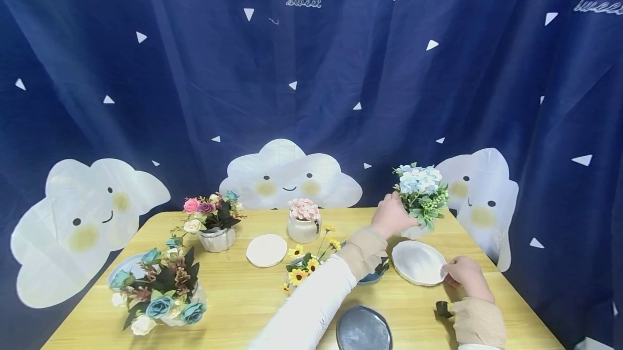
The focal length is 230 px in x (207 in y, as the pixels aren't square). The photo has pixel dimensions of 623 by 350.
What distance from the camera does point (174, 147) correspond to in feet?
2.093

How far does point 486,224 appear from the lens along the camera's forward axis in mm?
643

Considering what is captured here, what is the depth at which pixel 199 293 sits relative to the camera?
1.558 feet

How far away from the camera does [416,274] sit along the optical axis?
0.575 metres

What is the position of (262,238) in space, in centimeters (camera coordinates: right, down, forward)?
(-14.2, 19.6, 63.2)

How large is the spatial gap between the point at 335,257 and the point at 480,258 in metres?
0.453

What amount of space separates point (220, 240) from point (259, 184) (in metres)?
0.212

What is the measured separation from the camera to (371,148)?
0.668m

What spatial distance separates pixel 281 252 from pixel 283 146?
1.063 feet

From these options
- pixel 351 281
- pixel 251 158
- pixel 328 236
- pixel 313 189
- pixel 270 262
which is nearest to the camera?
pixel 351 281

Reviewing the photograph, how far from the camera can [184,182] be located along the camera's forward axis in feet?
2.366

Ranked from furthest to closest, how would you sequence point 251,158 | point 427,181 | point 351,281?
1. point 251,158
2. point 427,181
3. point 351,281

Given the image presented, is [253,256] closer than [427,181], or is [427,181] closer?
[427,181]

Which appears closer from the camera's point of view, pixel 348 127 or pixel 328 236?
pixel 328 236

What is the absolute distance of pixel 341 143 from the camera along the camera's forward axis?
0.659 m

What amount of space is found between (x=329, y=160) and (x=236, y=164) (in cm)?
27.9

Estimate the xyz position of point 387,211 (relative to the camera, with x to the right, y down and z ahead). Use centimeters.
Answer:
(15.1, 8.4, 47.1)

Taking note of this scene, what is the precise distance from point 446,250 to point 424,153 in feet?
1.000

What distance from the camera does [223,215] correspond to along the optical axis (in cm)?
61.2

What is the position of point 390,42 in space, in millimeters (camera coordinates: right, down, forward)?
(171, -329, 512)

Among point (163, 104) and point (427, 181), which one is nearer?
point (427, 181)

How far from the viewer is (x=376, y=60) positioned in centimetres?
53.3

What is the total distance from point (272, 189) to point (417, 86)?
52.0 cm
